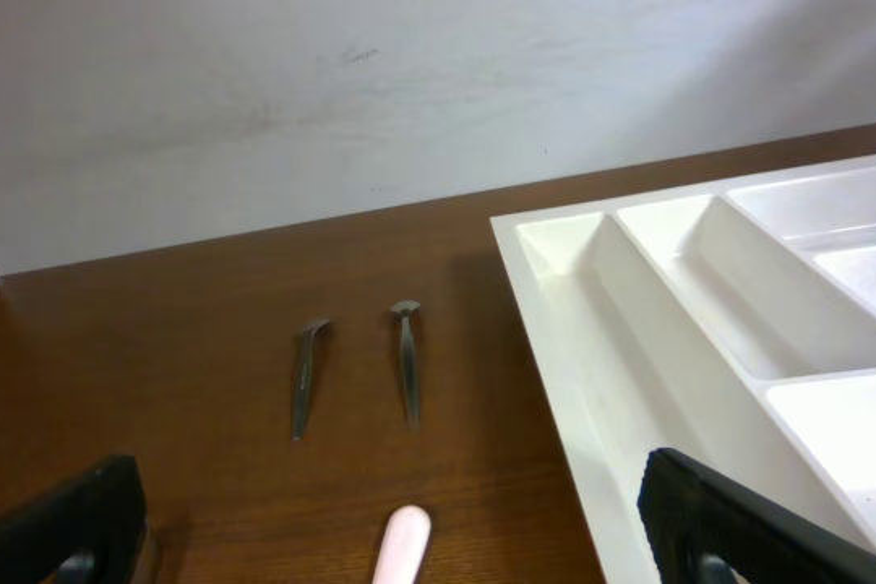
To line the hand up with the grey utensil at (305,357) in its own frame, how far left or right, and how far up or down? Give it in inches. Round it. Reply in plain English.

To center the grey utensil at (305,357) on the tool axis, the gripper moves 3 inches to the left and 6 inches down.

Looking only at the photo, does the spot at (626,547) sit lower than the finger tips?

Yes.

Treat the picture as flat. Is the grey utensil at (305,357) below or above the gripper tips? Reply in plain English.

In the picture, the grey utensil at (305,357) is above the gripper tips.

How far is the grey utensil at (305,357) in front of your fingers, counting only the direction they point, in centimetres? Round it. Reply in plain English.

Along the gripper's pointing direction, the grey utensil at (305,357) lies ahead of the fingertips by 27 centimetres.

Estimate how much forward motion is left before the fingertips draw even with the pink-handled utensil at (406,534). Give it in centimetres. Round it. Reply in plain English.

Looking down the gripper's axis, the fingertips are behind the pink-handled utensil at (406,534) by 11 centimetres.

